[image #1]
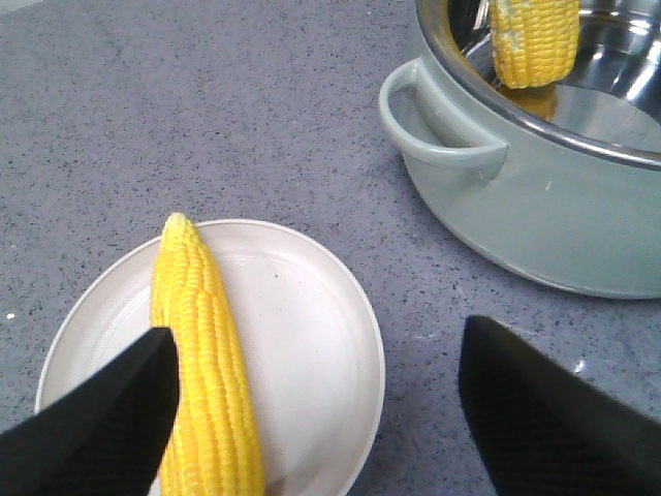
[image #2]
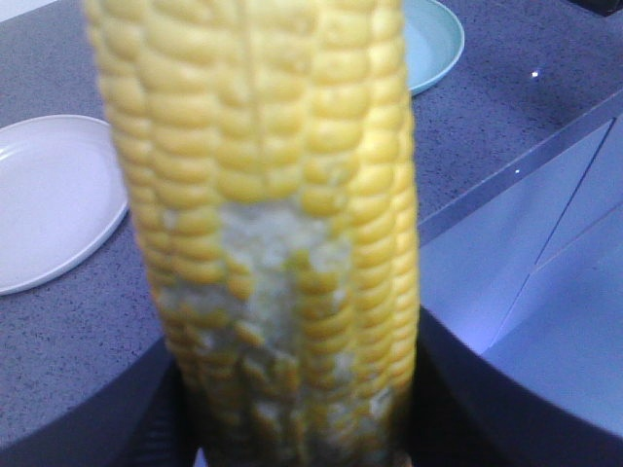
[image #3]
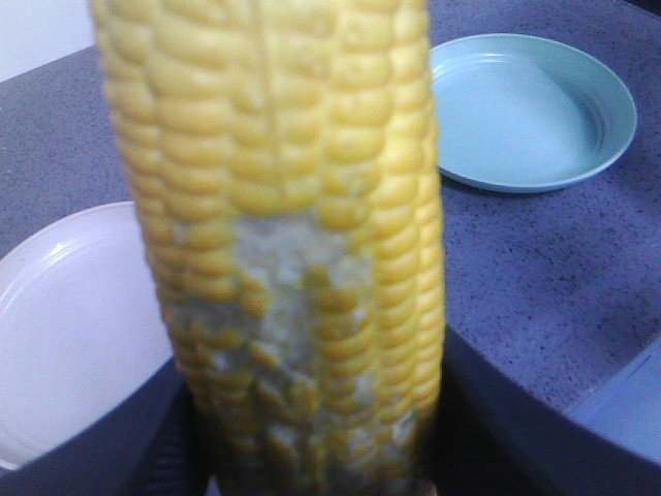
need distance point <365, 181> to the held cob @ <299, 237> 1.2 cm
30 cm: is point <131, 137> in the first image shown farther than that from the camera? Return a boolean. true
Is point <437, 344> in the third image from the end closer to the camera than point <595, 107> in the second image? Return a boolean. true
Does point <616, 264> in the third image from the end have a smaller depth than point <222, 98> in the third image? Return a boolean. false
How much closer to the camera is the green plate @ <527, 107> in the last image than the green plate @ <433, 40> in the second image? 14.6 cm
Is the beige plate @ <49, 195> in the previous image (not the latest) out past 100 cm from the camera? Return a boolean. false
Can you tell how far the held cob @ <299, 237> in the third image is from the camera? 7.0 cm
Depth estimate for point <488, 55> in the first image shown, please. 34.7 cm
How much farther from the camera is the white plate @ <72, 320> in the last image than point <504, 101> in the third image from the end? 14.5 cm
